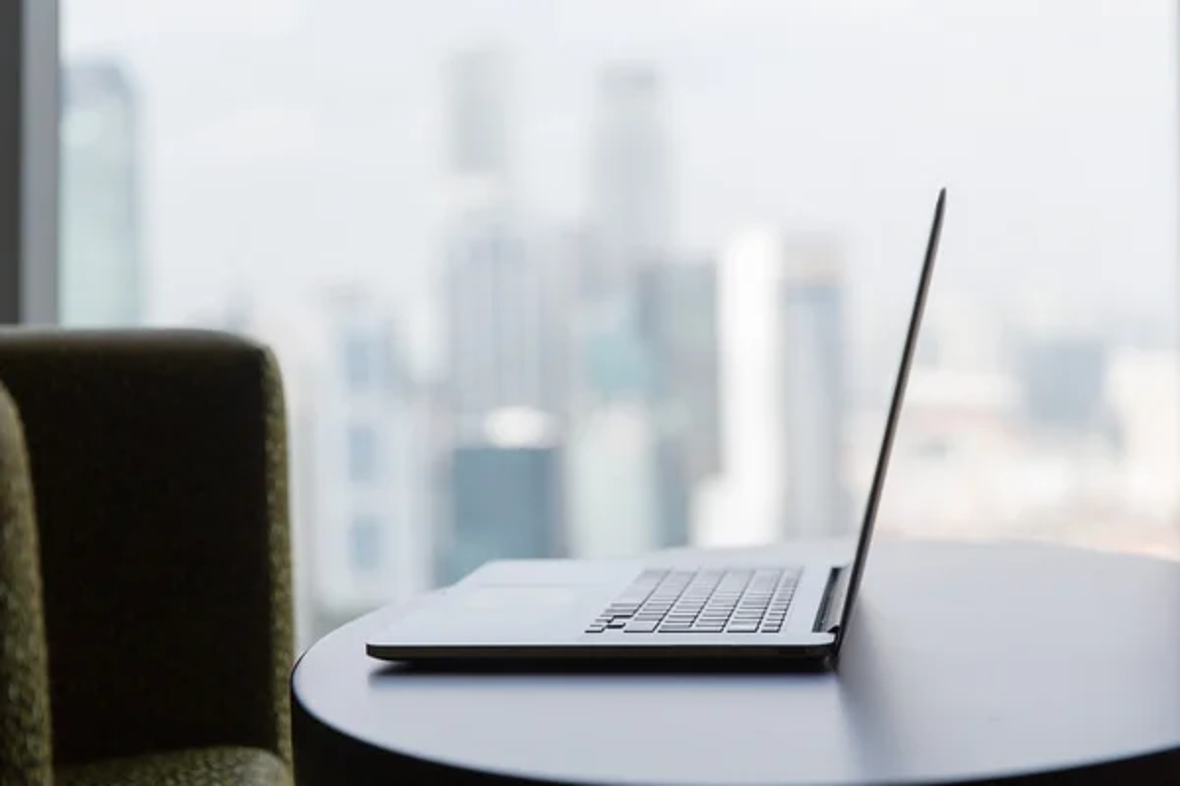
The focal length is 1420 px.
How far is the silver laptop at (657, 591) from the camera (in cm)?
68.3
